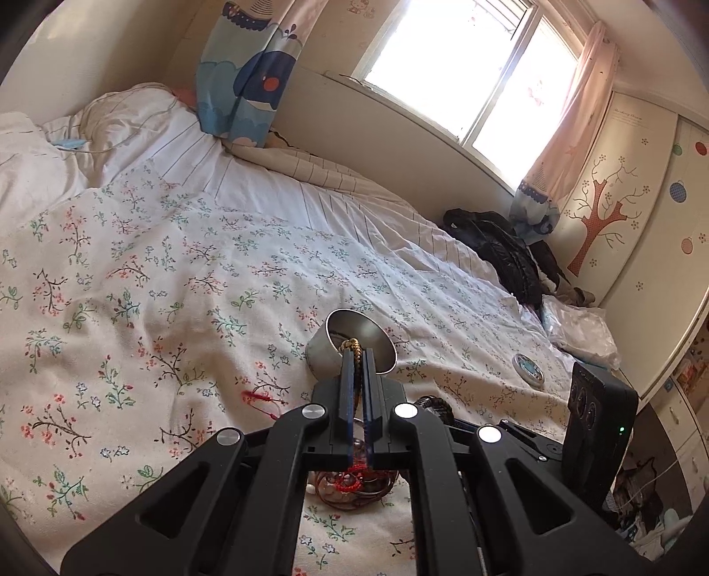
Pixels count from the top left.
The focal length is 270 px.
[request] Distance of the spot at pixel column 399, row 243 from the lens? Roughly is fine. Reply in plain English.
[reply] 31 inches, roughly.
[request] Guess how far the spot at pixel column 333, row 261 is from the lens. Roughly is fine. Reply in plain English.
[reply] The spot at pixel column 333, row 261 sits about 21 inches away.
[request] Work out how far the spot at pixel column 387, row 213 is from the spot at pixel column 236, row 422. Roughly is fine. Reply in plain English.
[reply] Approximately 32 inches.
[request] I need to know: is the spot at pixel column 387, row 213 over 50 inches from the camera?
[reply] No.
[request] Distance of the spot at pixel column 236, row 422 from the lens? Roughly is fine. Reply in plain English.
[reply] 8 inches or so.
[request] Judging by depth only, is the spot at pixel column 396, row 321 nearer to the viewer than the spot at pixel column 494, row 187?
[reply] Yes.
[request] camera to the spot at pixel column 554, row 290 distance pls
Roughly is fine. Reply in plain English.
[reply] Depth: 44 inches.
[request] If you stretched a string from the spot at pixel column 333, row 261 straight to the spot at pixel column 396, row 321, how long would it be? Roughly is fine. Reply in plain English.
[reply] Around 8 inches, point to point.
